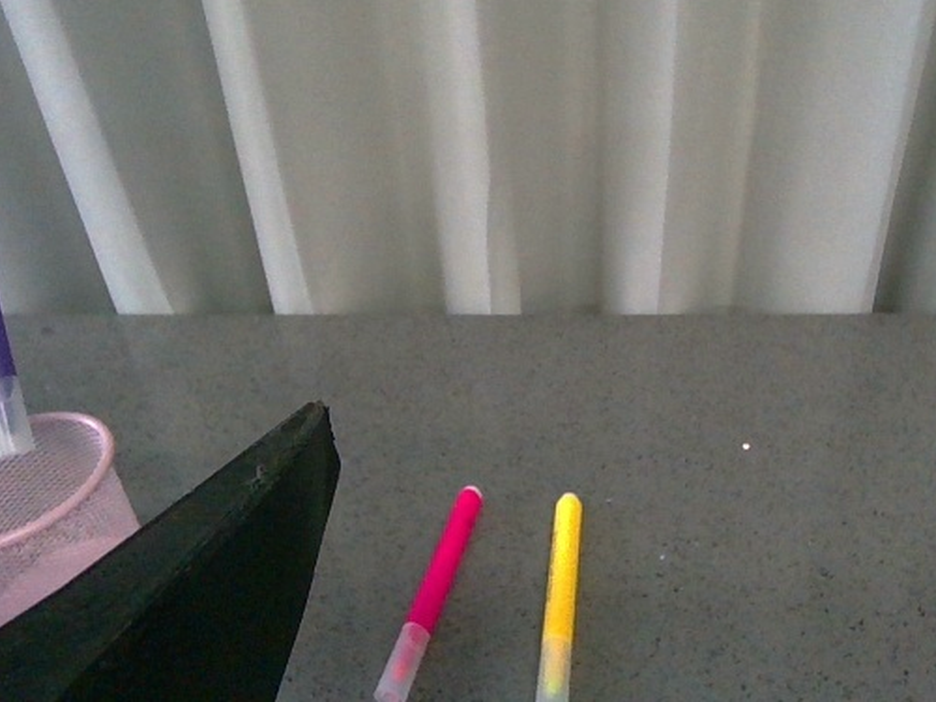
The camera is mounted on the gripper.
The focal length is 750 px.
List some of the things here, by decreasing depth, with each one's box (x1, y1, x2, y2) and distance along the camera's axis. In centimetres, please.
- yellow marker: [535, 492, 582, 702], 37.7 cm
- pink marker: [374, 487, 483, 702], 37.4 cm

